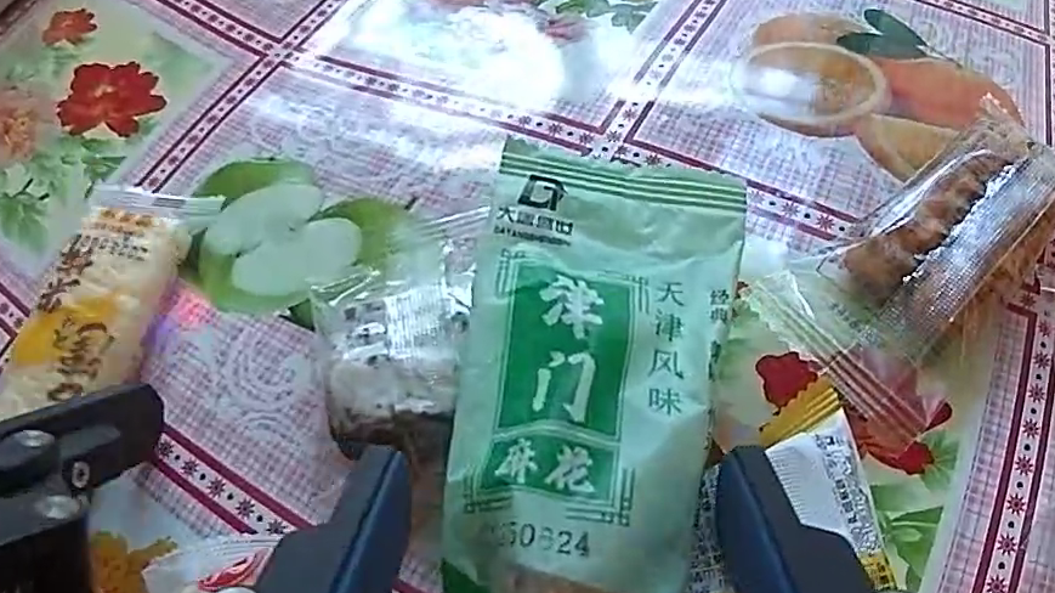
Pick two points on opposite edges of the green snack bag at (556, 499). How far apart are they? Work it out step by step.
True size ≈ 4.0 cm
Opposite edges: (445, 481), (693, 521)
Size in pixels = √((693 - 445)² + (521 - 481)²) = 251 px
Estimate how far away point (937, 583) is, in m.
0.121
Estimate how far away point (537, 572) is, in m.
0.102
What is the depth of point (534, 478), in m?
0.110
